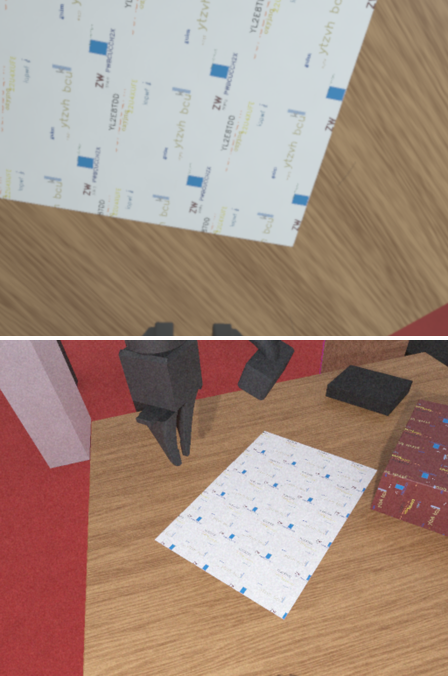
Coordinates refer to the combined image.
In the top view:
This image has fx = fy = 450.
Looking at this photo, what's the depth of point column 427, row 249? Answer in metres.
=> Approx. 0.277 metres.
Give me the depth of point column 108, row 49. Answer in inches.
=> Approx. 8.6 inches.
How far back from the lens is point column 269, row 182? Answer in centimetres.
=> Approx. 25.1 centimetres.
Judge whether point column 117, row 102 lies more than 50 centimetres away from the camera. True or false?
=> False.
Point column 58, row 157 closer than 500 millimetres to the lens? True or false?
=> True.
